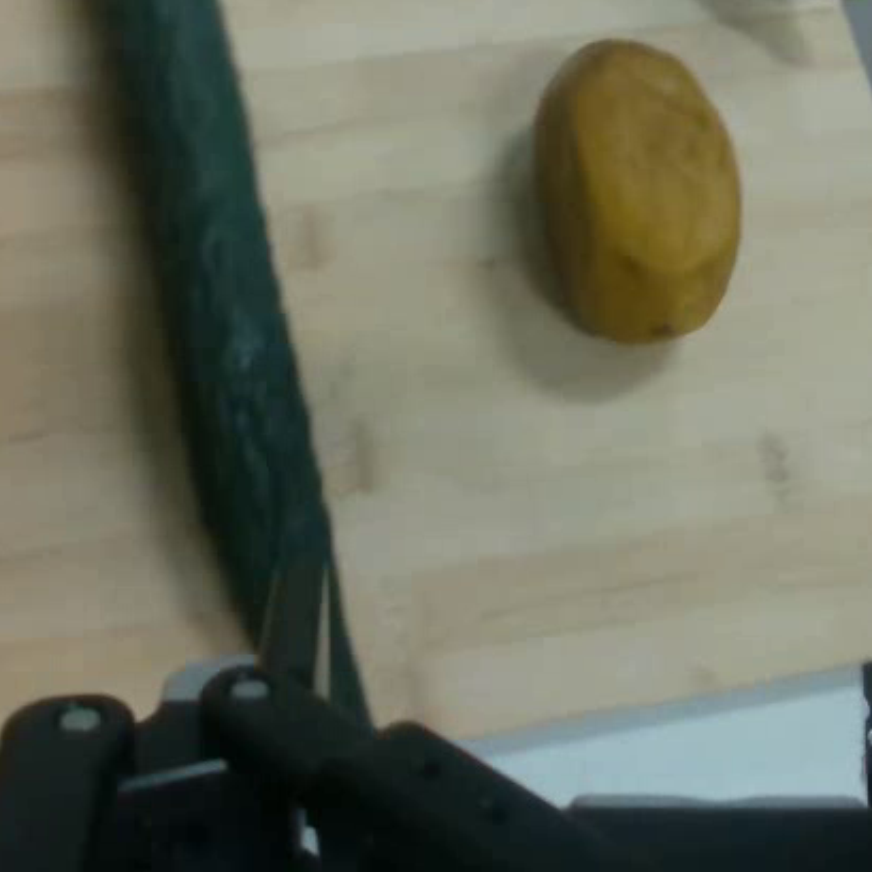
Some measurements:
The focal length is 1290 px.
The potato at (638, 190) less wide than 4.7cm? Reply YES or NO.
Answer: NO
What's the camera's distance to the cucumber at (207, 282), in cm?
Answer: Roughly 35cm.
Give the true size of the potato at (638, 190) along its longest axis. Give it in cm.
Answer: Looks like 9cm.
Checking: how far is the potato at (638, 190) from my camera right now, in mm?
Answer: 363mm.
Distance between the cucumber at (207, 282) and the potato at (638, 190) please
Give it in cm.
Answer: Roughly 12cm in a straight line.
